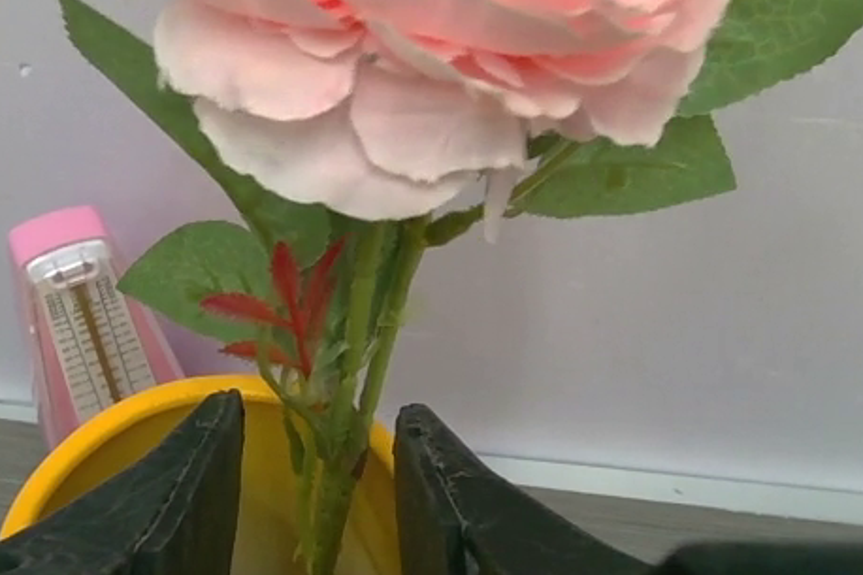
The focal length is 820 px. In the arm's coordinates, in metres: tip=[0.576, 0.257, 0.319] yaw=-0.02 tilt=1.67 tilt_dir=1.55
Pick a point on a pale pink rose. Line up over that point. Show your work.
Pale pink rose: at (423, 16)
Going straight down, the gripper lands at: (313, 420)
Offset right in the image: about 0.014 m
Offset up in the image: about -0.010 m (measured in the arm's xy plane; from this camera angle, the point appears above the landing spot)
Image right, in the arm's axes = (cos(yaw), sin(yaw)) = (cos(-0.02), sin(-0.02)) = (1.000, -0.020)
Image up, in the arm's axes = (-sin(yaw), cos(yaw)) = (0.020, 1.000)
Move = offset right * image right + offset up * image up = 0.014 * (1.000, -0.020) + (-0.010) * (0.020, 1.000) = (0.014, -0.010) m
New position = tip + move = (0.576, 0.257) + (0.014, -0.010) = (0.590, 0.247) m
Length of the move = sqrt(0.014^2 + (-0.010)^2) = 0.017 m
Lined up to begin with (within 0.02 m)? 0.017 < 0.02, so yes
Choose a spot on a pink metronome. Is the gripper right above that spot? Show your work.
Pink metronome: at (100, 353)
Going straight down, the gripper lands at: (313, 420)
Offset right in the image: about -0.100 m
Offset up in the image: about 0.148 m
Image right, in the arm's axes = (cos(yaw), sin(yaw)) = (cos(-0.02), sin(-0.02)) = (1.000, -0.020)
Image up, in the arm's axes = (-sin(yaw), cos(yaw)) = (0.020, 1.000)
Move = offset right * image right + offset up * image up = -0.100 * (1.000, -0.020) + 0.148 * (0.020, 1.000) = (-0.097, 0.150) m
New position = tip + move = (0.576, 0.257) + (-0.097, 0.150) = (0.479, 0.407) m
Length of the move = sqrt((-0.097)^2 + 0.150^2) = 0.179 m
Lined up (within 0.02 m)? 0.179 >= 0.02, so no
